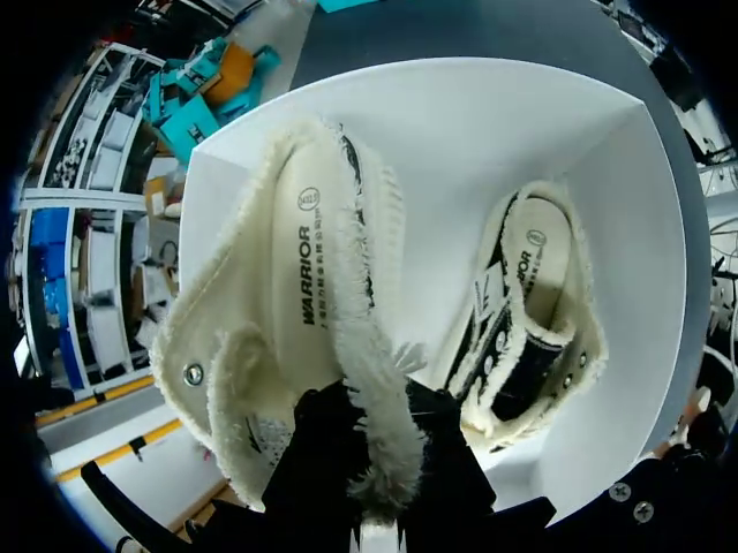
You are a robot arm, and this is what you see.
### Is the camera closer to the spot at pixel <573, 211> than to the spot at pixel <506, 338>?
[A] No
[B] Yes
[A]

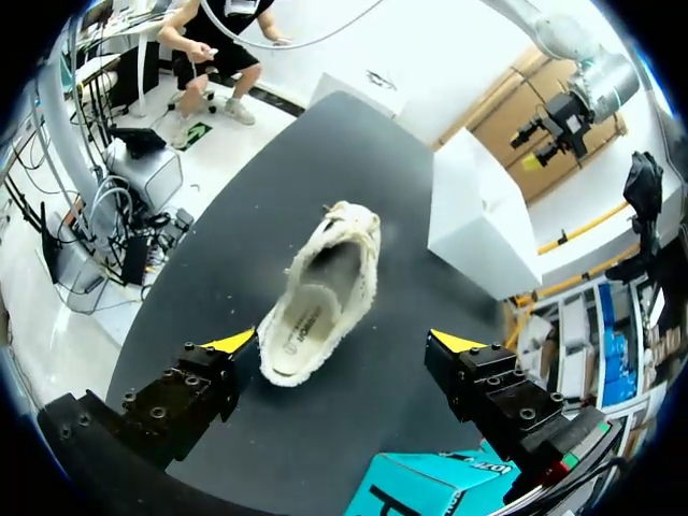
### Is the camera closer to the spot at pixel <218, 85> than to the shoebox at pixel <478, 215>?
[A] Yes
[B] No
[B]

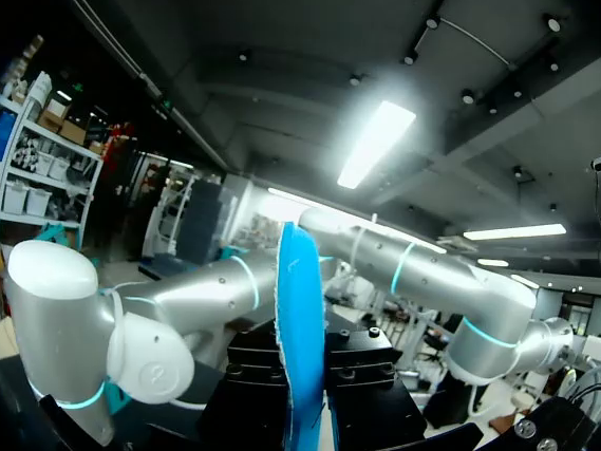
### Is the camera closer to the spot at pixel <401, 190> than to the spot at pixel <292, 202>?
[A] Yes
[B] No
[A]

